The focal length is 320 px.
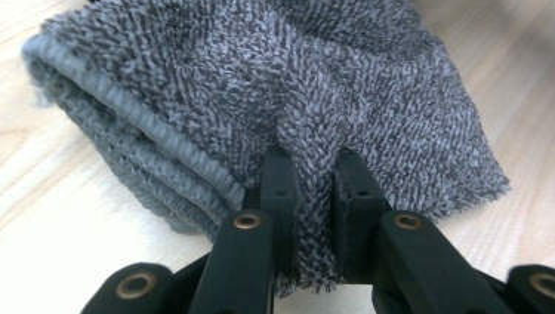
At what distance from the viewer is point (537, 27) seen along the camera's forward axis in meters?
0.168

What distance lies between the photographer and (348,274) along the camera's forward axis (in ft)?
0.240

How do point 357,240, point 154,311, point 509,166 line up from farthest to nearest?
point 509,166 > point 357,240 > point 154,311

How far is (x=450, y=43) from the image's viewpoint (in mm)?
155

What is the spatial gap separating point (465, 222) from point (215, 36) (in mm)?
119

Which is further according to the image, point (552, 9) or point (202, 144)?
point (552, 9)

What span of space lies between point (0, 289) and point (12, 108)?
61 mm

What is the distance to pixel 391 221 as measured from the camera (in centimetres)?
6.7

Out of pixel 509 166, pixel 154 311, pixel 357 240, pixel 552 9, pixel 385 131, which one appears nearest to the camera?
pixel 154 311

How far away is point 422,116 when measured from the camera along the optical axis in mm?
104

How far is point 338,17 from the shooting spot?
0.103 meters

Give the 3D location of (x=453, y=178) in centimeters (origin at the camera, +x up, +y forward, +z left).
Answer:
(-0.7, 10.4, -5.7)

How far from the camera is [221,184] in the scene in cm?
8.1

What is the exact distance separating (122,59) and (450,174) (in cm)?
9.9

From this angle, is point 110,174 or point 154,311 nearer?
point 154,311

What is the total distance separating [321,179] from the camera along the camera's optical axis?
8.5 centimetres

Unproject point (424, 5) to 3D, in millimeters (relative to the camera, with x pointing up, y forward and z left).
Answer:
(77, 159, -74)

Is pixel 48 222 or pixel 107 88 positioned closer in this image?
pixel 107 88

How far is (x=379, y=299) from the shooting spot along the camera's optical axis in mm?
70

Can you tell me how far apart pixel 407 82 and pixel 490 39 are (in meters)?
0.090

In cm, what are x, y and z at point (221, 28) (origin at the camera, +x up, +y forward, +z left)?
(3.3, 8.1, 1.4)

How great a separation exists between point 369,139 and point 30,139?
11.6 centimetres

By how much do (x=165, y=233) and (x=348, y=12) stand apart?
0.096 metres
